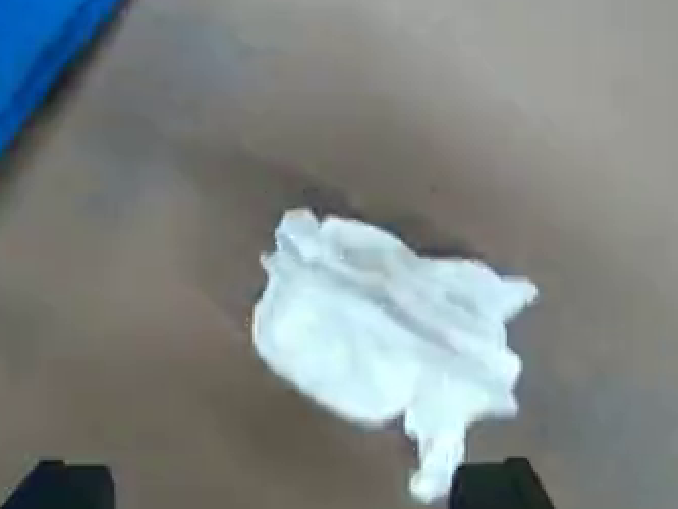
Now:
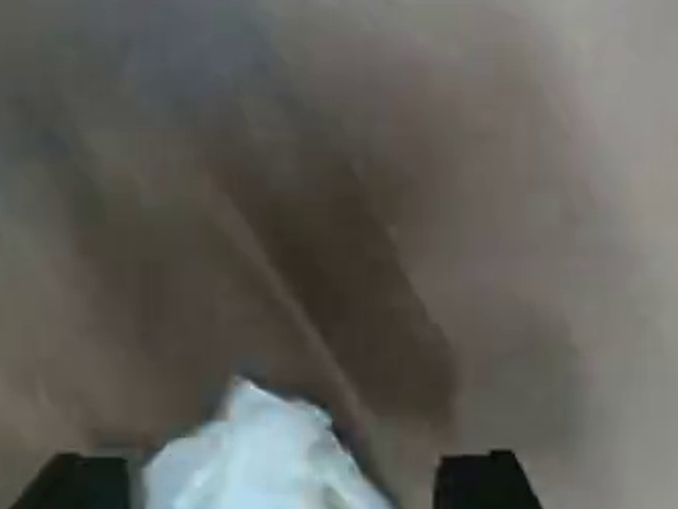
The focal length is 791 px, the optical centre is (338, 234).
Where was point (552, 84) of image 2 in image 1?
out of view
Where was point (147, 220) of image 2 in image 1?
[218, 162]
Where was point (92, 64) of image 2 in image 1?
[158, 90]
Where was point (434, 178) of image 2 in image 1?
[359, 72]
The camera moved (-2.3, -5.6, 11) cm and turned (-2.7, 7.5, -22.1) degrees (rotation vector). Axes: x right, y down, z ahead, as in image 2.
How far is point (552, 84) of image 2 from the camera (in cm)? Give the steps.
Match in image 1: out of view, so can't triangulate
Depth by eye ≈ 15.0 cm
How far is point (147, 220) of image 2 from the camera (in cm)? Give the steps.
Match in image 1: (218, 162)
Lens distortion: small
With the camera's turn undone = (218, 162) rotated by (2.7, -7.5, 22.1) degrees = (156, 61)
Parallax in y = 61 − 220 = -159 px
Pixels from centre = 61 − 234 = -173 px
Depth = (focal length × move down − pixels from centre × move ahead) ÷ parallax = (791 × (-5.6) − (-173) × 11) ÷ (-159) = (-4429.6 − (-1903)) ÷ (-159) = -2526.6 ÷ (-159) = 15.9 cm
